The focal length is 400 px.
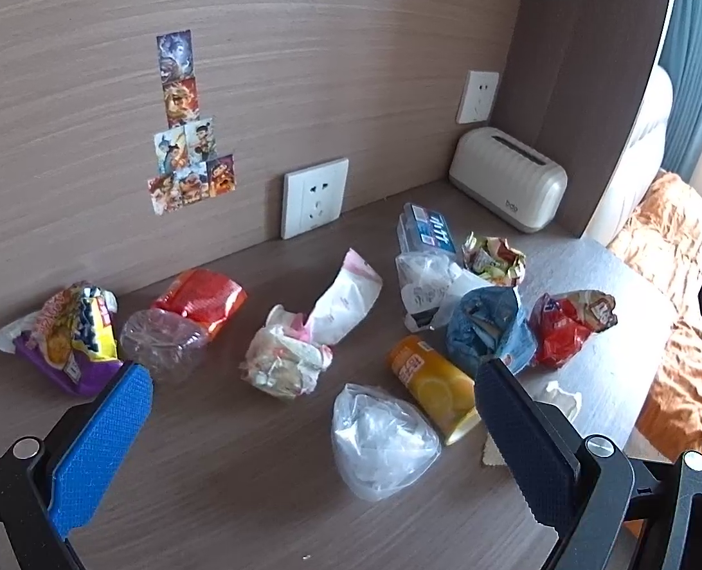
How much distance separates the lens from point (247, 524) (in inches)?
9.26

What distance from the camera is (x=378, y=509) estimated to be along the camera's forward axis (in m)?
0.258

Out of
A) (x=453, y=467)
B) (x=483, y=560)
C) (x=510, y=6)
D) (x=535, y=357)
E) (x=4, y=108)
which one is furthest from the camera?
(x=510, y=6)

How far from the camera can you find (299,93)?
344 mm

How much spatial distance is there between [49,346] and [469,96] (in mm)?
603

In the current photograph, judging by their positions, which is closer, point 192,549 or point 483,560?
point 192,549

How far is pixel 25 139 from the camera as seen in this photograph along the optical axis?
19.9 cm

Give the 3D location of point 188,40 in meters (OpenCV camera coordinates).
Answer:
(-0.121, -0.186, 0.241)

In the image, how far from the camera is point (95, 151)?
24.8cm

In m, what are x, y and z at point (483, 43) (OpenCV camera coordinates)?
(0.198, -0.337, 0.466)

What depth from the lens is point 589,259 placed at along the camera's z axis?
1.741 feet

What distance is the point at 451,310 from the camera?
368 mm

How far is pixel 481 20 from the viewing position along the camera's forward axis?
0.435 metres

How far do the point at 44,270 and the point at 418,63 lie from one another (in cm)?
46.0

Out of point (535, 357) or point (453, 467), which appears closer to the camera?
point (453, 467)

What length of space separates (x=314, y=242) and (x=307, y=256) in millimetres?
26

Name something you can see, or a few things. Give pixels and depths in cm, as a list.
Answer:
- purple-yellow snack bag [72, 342]: 25.3 cm
- red wrapper [566, 326]: 33.6 cm
- yellow cup [434, 387]: 29.9 cm
- crushed bottle [164, 342]: 28.2 cm
- cream ribbed box [509, 178]: 51.8 cm
- blue wrapper [486, 329]: 32.6 cm

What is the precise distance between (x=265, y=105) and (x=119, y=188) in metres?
0.152
